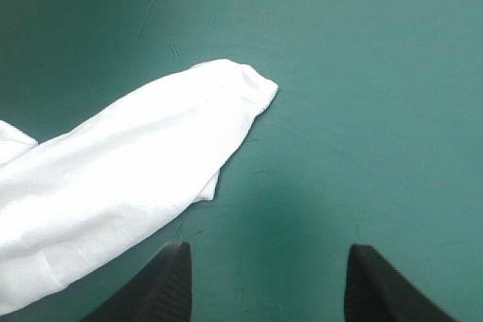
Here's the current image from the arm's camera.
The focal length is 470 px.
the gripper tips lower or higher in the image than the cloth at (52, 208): lower
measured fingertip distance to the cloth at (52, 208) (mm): 222
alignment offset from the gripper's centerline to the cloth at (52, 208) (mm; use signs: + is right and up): -135, -65
